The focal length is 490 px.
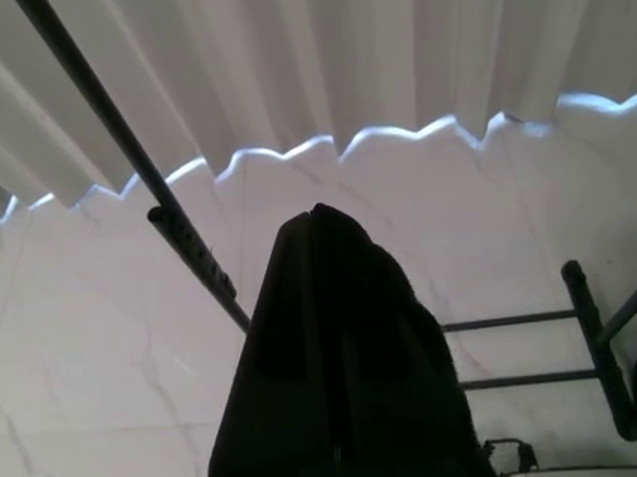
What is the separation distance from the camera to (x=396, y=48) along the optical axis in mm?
1237

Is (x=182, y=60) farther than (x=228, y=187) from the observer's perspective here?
No

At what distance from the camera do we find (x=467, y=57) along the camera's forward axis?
4.184 ft

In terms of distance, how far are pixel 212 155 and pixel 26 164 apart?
1.985ft

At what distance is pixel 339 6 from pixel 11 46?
82.9 centimetres

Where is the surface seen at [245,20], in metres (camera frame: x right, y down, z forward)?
(-0.174, -0.519, 1.136)

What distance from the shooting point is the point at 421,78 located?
1321 mm

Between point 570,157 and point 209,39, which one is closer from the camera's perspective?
point 209,39

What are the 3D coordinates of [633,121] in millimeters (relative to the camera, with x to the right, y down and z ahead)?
(877, -328, 1431)

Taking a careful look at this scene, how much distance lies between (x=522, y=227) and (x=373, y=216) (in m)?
0.387

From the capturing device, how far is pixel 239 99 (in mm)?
1364

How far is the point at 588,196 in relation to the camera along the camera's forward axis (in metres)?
1.337

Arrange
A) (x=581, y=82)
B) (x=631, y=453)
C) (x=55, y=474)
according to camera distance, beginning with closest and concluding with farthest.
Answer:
(x=631, y=453)
(x=55, y=474)
(x=581, y=82)

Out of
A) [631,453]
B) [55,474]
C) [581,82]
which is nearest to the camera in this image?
[631,453]

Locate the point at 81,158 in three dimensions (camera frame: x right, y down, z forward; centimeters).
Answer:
(-77.0, -26.0, 150.6)

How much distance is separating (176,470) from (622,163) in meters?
1.400

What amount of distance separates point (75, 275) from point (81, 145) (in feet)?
1.339

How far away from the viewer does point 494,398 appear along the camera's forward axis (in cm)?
111.4

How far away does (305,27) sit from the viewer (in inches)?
45.95

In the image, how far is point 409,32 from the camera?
1185 mm

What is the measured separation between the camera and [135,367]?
4.173 feet

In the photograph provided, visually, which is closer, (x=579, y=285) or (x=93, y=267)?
(x=579, y=285)

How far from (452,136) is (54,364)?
134.5 centimetres
